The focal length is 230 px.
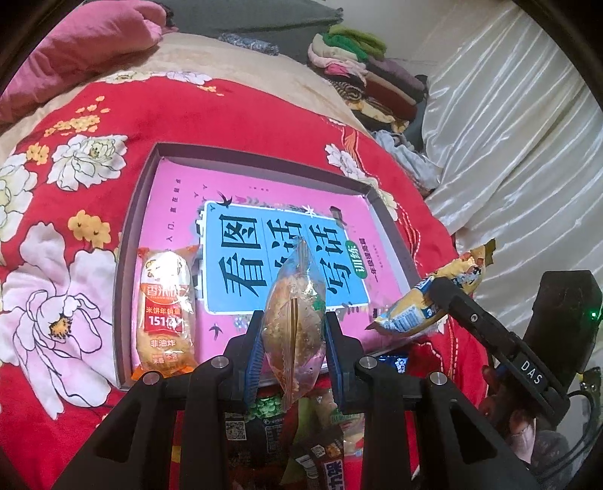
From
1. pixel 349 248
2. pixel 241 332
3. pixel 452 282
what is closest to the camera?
pixel 452 282

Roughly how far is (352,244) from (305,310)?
0.19 metres

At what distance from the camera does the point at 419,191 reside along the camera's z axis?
1304mm

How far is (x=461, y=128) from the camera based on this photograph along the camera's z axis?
3.897 ft

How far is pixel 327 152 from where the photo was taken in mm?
404

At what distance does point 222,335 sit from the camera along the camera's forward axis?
0.16 m

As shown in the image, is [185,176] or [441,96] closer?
[185,176]

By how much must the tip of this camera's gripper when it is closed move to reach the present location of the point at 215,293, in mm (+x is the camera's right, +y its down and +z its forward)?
(-63, -7, 43)

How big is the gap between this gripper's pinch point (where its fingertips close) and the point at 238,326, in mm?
60

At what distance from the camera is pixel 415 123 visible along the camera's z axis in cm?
143.7

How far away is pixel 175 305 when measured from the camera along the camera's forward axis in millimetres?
131

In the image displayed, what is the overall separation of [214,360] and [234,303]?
0.324 feet

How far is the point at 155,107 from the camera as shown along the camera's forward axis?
10.06 inches

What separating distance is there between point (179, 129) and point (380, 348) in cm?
36.9

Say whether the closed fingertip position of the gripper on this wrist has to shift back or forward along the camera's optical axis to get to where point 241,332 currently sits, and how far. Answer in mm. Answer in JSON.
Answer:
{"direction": "forward", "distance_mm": 36}

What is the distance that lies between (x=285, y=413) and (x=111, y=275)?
0.16 metres

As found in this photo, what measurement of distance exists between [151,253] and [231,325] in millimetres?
80

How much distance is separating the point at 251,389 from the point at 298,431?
9.1cm

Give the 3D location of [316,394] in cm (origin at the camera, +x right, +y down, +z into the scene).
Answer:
(1.5, 10.0, 15.0)

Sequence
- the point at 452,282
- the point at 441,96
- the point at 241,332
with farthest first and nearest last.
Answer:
the point at 441,96 > the point at 241,332 > the point at 452,282

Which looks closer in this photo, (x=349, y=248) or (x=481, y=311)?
(x=481, y=311)

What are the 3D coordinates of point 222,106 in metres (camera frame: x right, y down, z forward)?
(-0.135, -0.277, 0.344)

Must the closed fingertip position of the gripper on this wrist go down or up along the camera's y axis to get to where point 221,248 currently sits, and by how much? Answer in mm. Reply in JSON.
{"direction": "up", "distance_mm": 44}

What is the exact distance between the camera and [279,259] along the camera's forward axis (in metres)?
0.22

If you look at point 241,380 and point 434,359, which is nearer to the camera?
point 241,380

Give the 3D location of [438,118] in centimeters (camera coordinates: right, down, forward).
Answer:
(109.1, -107.4, 130.8)

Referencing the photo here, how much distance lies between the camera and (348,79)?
119.2 centimetres
